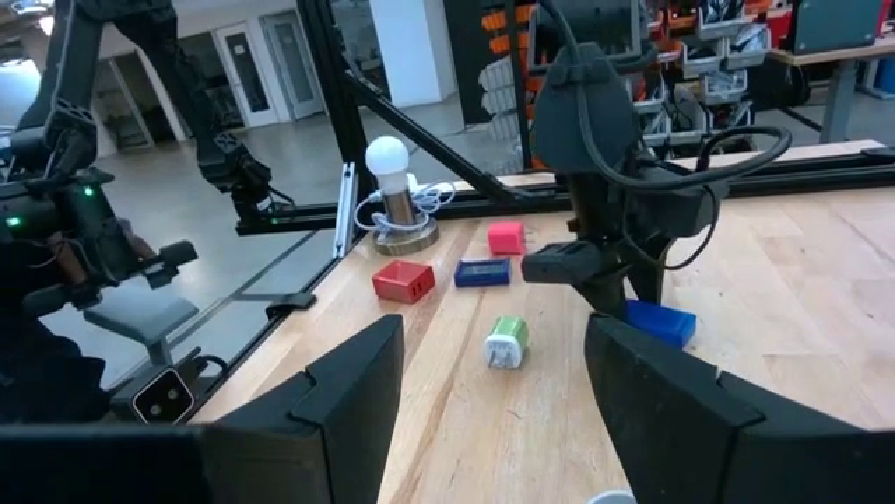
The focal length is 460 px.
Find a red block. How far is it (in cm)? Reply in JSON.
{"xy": [406, 279], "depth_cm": 50.1}
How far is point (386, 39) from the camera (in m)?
5.07
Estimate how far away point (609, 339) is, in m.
0.09
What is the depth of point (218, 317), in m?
2.34
